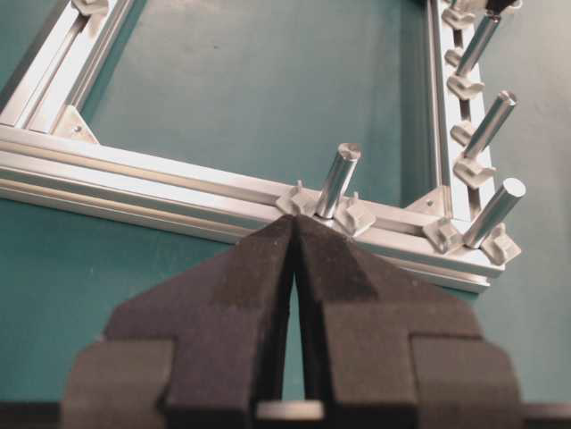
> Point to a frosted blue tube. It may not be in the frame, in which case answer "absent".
absent
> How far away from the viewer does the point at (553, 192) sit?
41.2 cm.
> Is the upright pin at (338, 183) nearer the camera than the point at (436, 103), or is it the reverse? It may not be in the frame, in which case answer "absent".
The upright pin at (338, 183).
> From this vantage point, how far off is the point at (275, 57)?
44.2 cm.
